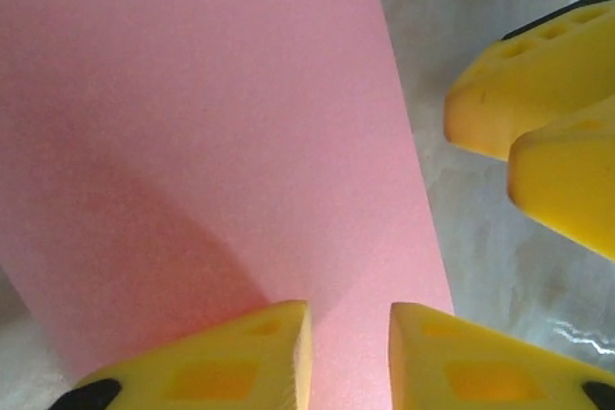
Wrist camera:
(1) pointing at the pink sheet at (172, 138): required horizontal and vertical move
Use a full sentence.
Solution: In the wrist camera view, aligning the jaws with the pink sheet at (172, 138) takes a move of 3.9 cm left and 2.1 cm up.
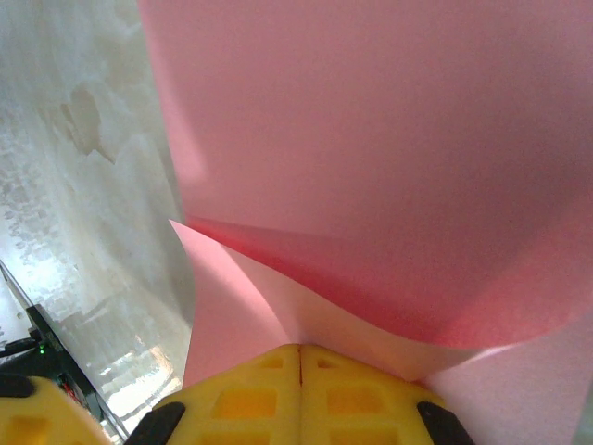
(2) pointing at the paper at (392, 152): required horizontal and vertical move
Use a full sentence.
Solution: In the wrist camera view, aligning the jaws with the paper at (392, 152) takes a move of 1.4 cm right and 5.8 cm up.
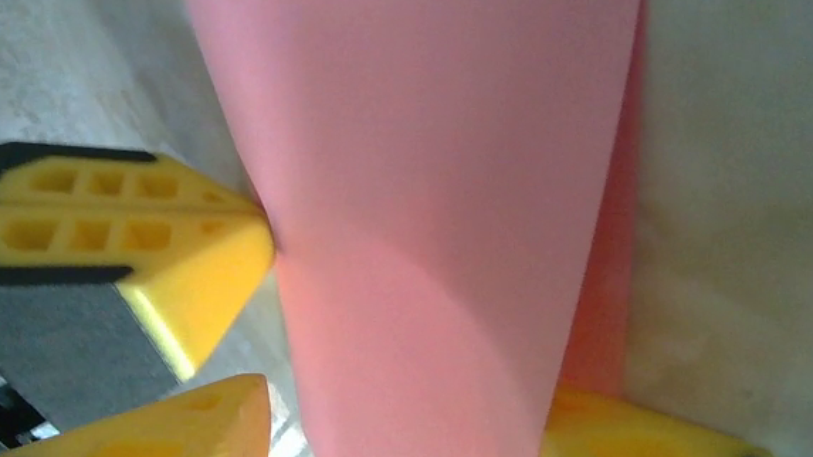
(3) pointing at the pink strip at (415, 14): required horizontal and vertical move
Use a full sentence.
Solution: In the wrist camera view, aligning the jaws with the pink strip at (415, 14) takes a move of 0.4 cm right and 6.1 cm up.
